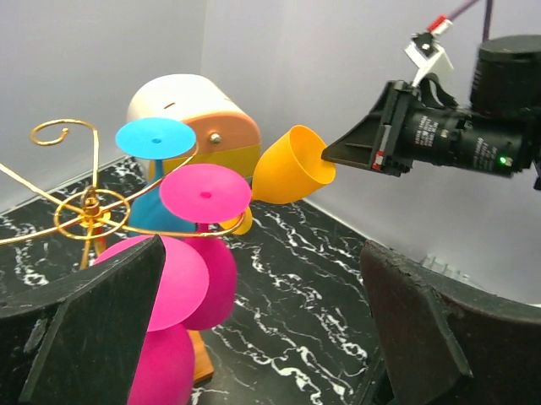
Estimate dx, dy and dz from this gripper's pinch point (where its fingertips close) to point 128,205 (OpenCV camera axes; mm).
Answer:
(-116, -18, 135)

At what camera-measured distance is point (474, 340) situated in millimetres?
67

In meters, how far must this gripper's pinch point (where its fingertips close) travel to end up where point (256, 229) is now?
0.584

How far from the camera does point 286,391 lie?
1.631 feet

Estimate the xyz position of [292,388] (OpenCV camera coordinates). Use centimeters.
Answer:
(4.2, 28.2, 50.3)

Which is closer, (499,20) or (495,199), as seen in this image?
(499,20)

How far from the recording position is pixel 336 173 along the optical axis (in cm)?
79.5

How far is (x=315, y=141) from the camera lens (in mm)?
426

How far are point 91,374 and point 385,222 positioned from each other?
30.36 inches

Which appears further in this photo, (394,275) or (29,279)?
(29,279)

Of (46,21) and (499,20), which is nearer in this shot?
(499,20)

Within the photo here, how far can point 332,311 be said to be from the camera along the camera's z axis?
0.615m

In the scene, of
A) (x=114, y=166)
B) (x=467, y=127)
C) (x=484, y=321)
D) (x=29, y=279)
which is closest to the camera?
(x=484, y=321)

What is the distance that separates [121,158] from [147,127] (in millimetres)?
541

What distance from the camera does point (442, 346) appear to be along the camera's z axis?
0.079 meters

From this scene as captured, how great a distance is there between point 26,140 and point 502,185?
0.905m

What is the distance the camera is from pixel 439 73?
35.7cm

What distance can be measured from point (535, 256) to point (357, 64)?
0.506 meters

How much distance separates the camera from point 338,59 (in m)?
0.659

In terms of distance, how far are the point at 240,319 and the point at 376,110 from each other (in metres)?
0.401

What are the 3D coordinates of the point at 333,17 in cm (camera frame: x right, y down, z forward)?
(13.2, -35.8, 62.6)

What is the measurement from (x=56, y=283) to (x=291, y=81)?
73.3 cm

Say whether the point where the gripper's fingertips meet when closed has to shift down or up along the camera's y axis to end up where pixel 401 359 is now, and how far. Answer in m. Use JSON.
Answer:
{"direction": "down", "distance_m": 0.030}

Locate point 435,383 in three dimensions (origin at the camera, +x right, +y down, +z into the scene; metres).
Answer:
(0.043, 0.045, 0.083)

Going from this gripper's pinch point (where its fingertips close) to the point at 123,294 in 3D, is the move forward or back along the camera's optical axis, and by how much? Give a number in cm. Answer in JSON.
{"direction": "back", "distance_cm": 4.1}

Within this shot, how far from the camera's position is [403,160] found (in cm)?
36.8

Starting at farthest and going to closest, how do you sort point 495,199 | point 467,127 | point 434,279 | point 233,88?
point 233,88 → point 495,199 → point 467,127 → point 434,279
